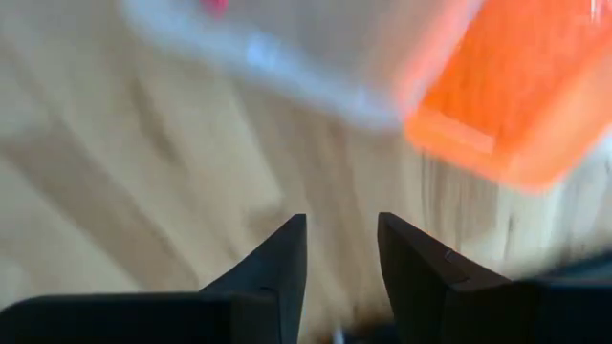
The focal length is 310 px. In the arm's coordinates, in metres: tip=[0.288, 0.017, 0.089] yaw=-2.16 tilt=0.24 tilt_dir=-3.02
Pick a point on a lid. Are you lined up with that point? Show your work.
Lid: pixel (525, 86)
Where the gripper would land: (303, 120)
Error right in the picture ~ 0.148 m
Error up in the picture ~ 0.017 m
Picture right, in the arm's axes = (cos(yaw), sin(yaw)) = (cos(-2.16), sin(-2.16)) = (-0.556, -0.831)
Picture up, in the arm's axes = (-sin(yaw), cos(yaw)) = (0.831, -0.556)
Move = error right * picture right + error up * picture up = 0.148 * (-0.556, -0.831) + 0.017 * (0.831, -0.556) = (-0.068, -0.132) m
New position = tip + move = (0.288, 0.017) + (-0.068, -0.132) = (0.220, -0.115) m
Length of the move = sqrt((-0.068)**2 + (-0.132)**2) = 0.148 m
Lined up (within 0.02 m)? 0.148 >= 0.02, so no
